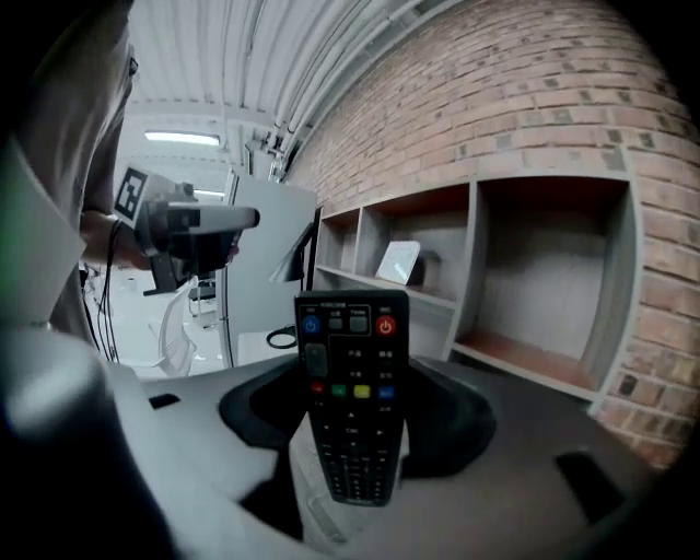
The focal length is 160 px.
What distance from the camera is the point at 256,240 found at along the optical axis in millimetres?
863

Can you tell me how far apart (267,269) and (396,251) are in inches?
31.35

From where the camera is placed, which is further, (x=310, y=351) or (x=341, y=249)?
(x=341, y=249)

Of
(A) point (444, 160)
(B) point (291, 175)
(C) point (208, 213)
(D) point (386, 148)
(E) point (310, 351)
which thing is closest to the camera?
(E) point (310, 351)

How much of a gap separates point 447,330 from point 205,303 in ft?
10.47

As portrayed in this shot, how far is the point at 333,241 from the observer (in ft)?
2.54

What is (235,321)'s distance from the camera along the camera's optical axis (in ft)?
2.79

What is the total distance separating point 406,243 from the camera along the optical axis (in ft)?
1.45

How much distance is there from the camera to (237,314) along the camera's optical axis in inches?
33.69

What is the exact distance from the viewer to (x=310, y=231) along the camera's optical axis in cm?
72.2

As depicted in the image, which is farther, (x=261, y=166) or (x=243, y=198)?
(x=261, y=166)

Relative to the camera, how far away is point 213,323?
70.60 inches

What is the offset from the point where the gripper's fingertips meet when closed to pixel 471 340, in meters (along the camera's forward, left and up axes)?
(0.147, -0.222, -0.064)

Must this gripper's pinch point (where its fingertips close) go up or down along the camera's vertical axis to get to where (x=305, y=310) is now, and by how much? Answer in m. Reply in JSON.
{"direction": "up", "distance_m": 0.037}

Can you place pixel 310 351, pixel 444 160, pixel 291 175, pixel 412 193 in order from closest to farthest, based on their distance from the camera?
1. pixel 310 351
2. pixel 412 193
3. pixel 444 160
4. pixel 291 175

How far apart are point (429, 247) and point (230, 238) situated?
1.471 ft

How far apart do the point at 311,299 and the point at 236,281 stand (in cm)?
100.2

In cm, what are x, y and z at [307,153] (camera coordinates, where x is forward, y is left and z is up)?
(164.7, 55.6, 146.7)

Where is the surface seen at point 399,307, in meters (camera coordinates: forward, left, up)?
(0.075, -0.021, -0.014)

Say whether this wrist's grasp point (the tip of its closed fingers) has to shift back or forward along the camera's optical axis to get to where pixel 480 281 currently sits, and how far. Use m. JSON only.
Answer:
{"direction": "forward", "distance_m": 0.180}

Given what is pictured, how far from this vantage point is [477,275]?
0.862 ft

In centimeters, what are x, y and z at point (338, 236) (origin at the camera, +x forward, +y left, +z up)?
(78.4, 7.9, 19.7)

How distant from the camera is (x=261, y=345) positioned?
1.975 ft

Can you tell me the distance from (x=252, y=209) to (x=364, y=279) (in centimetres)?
33.4

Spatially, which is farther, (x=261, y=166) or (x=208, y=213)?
(x=261, y=166)

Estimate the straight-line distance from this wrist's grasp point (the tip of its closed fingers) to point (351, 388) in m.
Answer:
0.03

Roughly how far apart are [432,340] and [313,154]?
1883mm
